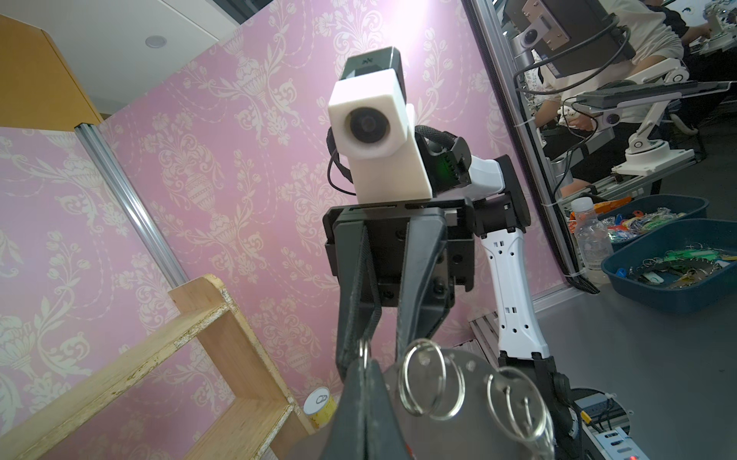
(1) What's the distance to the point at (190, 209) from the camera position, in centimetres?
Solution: The camera sees the point at (190, 209) at a depth of 73.7 cm.
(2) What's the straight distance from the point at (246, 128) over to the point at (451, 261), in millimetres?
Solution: A straight line from the point at (246, 128) to the point at (451, 261) would be 681 mm long.
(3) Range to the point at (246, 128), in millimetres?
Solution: Seen from the camera, the point at (246, 128) lies at a depth of 678 mm.
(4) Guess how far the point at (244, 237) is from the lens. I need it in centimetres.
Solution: From the lens, the point at (244, 237) is about 74.5 cm away.
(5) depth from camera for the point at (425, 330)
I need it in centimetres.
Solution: The point at (425, 330) is at a depth of 14.3 cm.
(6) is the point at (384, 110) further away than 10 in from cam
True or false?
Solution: False.
